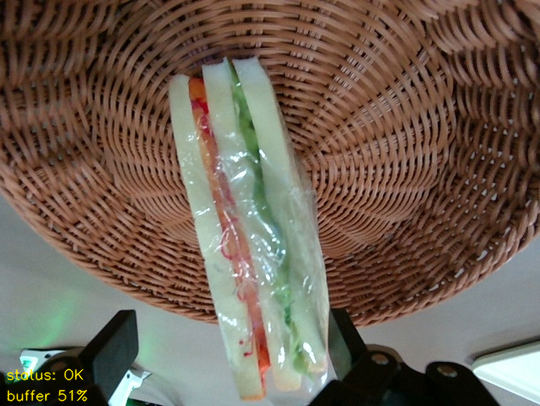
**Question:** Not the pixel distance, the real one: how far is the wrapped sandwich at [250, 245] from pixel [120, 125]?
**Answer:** about 11.5 centimetres

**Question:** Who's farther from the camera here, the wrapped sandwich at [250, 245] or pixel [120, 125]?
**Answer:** pixel [120, 125]

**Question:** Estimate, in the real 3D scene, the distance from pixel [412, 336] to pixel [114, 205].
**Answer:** about 36.4 centimetres

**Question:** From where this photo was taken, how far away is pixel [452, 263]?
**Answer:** about 21.0 centimetres

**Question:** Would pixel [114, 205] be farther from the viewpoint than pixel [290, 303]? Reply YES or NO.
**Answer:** YES

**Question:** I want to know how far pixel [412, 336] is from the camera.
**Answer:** about 39.7 centimetres

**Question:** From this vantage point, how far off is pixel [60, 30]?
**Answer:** about 13.9 centimetres

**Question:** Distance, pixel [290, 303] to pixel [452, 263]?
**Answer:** about 12.9 centimetres

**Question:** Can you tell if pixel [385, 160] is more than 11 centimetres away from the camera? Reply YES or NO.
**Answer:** YES

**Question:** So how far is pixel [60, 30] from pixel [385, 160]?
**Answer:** about 17.9 centimetres

